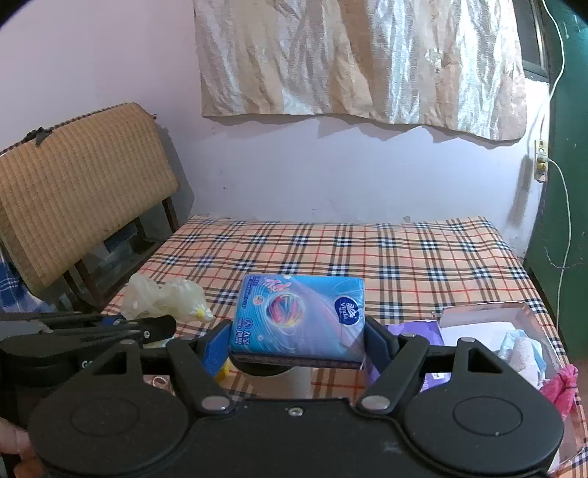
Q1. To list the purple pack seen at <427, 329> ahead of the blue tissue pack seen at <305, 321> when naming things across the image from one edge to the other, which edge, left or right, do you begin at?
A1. right

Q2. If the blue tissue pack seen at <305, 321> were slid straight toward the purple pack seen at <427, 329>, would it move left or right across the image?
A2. right

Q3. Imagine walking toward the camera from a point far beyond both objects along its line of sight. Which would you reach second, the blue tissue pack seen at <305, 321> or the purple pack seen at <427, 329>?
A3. the blue tissue pack

